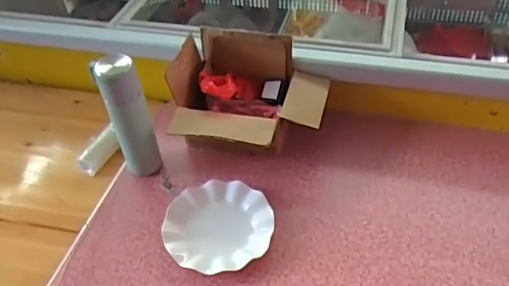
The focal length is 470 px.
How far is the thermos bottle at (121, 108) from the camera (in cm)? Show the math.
Endpoints: (107, 55), (152, 174)
Actual size ≈ 22.4 cm
Size in the image = √((152 - 107)² + (174 - 55)²) = 127 px
Depth = focal length × actual size / size in the image = 470 × 22.4 / 127 = 82.9 cm
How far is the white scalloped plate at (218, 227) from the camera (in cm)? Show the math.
Endpoints: (161, 227), (274, 227)
Actual size ≈ 19.4 cm
Size in the image = 274 - 161 = 113 px
Depth = focal length × actual size / size in the image = 470 × 19.4 / 113 = 80.7 cm
